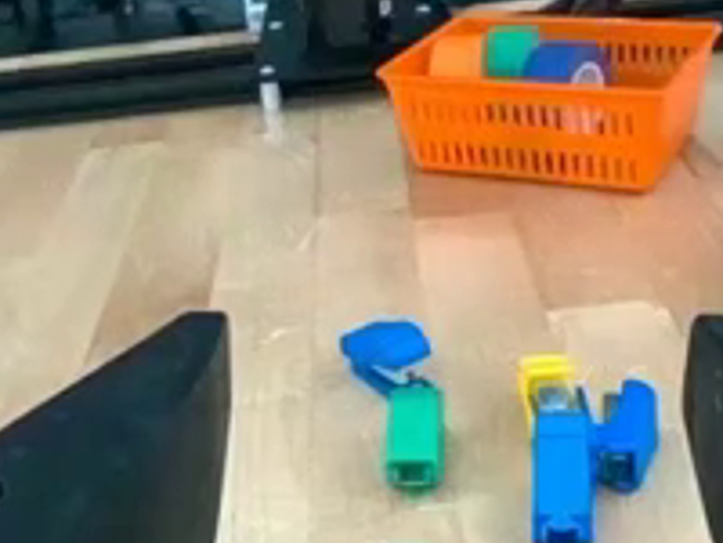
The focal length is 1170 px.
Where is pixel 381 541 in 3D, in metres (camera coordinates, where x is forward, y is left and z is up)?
(0.378, -0.006, -0.084)

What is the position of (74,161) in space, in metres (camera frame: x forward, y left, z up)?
(0.707, 0.175, 0.068)

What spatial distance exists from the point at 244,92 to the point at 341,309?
30.6 cm

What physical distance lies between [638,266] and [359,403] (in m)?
0.15

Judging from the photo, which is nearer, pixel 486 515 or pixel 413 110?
pixel 486 515

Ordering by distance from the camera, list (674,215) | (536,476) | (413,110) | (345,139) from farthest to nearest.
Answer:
1. (345,139)
2. (413,110)
3. (674,215)
4. (536,476)

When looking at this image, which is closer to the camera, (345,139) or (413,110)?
(413,110)

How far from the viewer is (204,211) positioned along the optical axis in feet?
2.03

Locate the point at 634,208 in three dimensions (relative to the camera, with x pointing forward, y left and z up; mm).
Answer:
(564, -131, 31)

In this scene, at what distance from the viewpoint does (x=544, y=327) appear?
1.571 ft

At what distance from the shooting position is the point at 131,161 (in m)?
0.70

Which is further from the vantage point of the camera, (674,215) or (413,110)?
(413,110)

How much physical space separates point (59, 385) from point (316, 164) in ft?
0.76

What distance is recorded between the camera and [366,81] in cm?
75.3

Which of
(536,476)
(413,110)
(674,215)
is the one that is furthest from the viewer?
(413,110)

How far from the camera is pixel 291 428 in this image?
1.430 feet

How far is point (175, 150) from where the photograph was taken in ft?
2.30

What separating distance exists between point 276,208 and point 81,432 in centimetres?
53.2

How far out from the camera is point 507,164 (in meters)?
0.61

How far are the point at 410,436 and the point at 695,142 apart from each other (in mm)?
307

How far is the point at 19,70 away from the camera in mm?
852

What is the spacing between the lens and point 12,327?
52.4 cm

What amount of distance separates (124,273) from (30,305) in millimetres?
47
